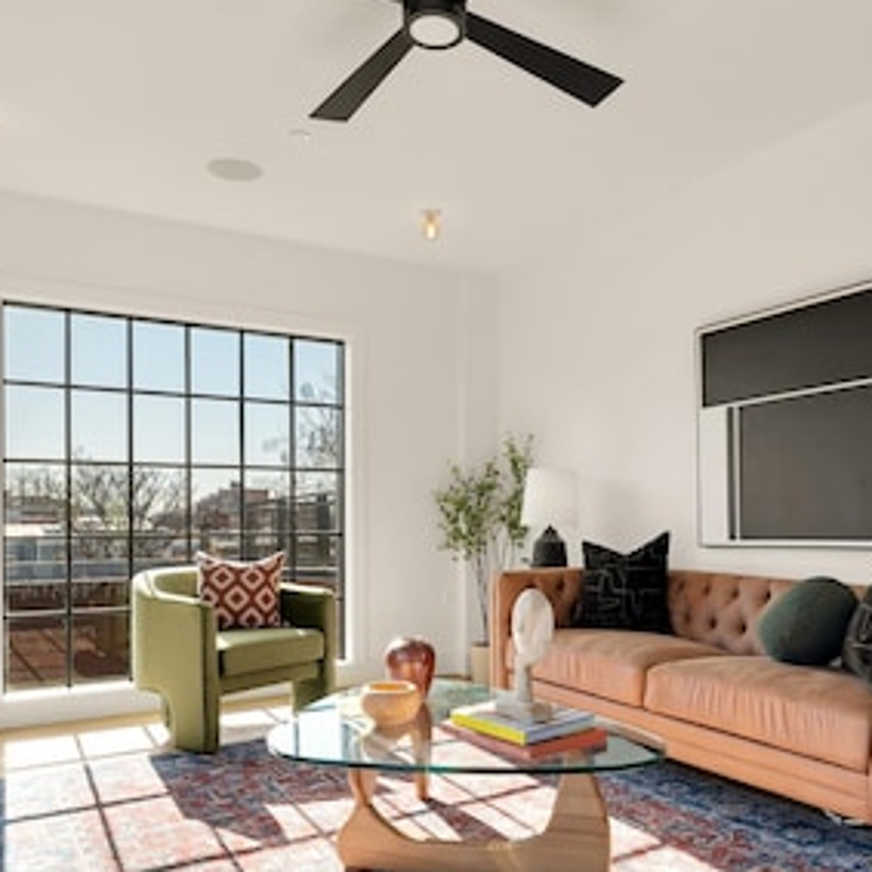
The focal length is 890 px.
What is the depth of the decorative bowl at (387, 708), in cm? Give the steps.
Opposite edges: (359, 703), (423, 703)
Actual span ≈ 17.4 cm
Apparent span = 423 - 359 = 64 px
Distance from the camera = focal length · actual span / apparent span = 890 · 17.4 / 64 = 242.0 cm
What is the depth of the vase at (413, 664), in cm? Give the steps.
Opposite edges: (423, 639), (423, 698)
Actual span ≈ 18.0 cm
Apparent span = 698 - 639 = 59 px
Distance from the camera = focal length · actual span / apparent span = 890 · 18.0 / 59 = 271.5 cm
